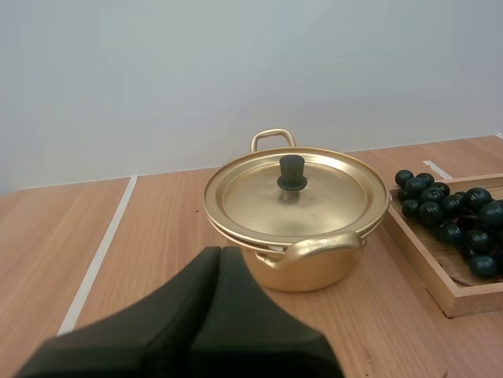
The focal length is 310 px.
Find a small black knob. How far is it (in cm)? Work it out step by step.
Position in the image: (291, 172)
Edges: (292, 155), (292, 190)
Size in the image = 190 - 155 = 35 px
Physical size ~ 3.2 cm
Distance from the camera = focal length * physical size / size in the image = 310 * 3.2 / 35 = 28.3 cm
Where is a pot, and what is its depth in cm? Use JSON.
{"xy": [310, 272], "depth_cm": 24.4}
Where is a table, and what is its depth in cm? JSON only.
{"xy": [158, 237], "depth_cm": 35.6}
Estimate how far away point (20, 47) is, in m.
0.38
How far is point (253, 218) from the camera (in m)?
0.26
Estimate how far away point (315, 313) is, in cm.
25.5
